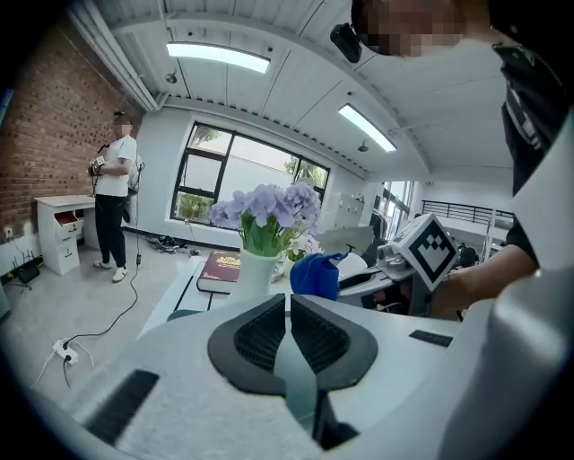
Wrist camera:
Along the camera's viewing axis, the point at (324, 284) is 0.5 feet out.
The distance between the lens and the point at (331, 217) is 10.9 feet.
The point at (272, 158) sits 9.6 feet from the camera.
